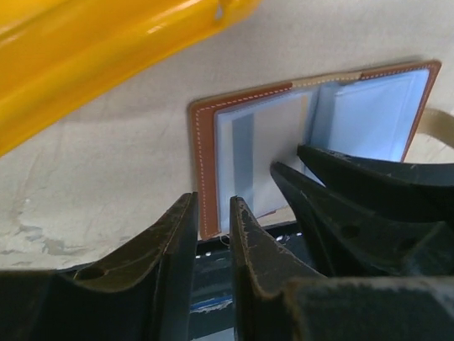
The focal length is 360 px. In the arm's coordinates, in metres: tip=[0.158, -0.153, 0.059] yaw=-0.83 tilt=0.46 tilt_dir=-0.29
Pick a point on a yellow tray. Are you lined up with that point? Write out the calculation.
Yellow tray: at (20, 21)
Spot straight below the gripper: (176, 134)
Gap right in the image ~ -0.054 m
Gap up in the image ~ 0.066 m
Image right, in the arm's axes = (cos(yaw), sin(yaw)) = (cos(-0.83), sin(-0.83)) = (0.675, -0.738)
Image up, in the arm's axes = (-sin(yaw), cos(yaw)) = (0.738, 0.675)
Move = gap right * image right + gap up * image up = -0.054 * (0.675, -0.738) + 0.066 * (0.738, 0.675) = (0.012, 0.084) m
New position = tip + move = (0.158, -0.153) + (0.012, 0.084) = (0.170, -0.069) m
Distance to move = sqrt(0.012**2 + 0.084**2) = 0.085 m
Lined up (within 0.02 m)? 0.085 >= 0.02, so no
